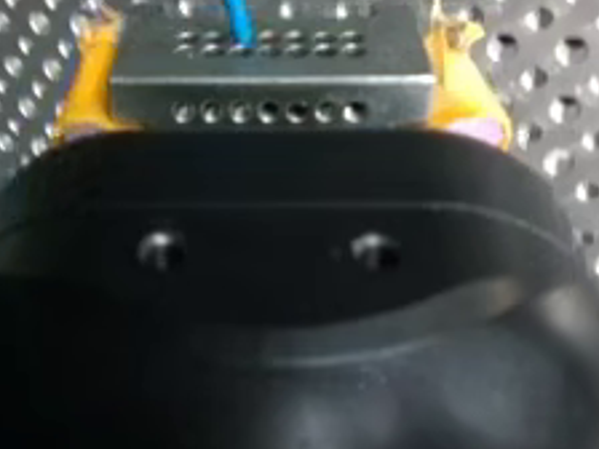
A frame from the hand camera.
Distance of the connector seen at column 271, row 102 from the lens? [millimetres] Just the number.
120
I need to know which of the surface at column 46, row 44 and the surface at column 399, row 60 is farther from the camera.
surface at column 46, row 44
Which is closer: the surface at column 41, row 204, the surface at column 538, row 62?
surface at column 41, row 204
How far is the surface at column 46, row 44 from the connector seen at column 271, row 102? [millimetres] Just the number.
233
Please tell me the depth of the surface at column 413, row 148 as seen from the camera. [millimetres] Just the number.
90
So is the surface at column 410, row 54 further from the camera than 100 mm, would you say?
yes
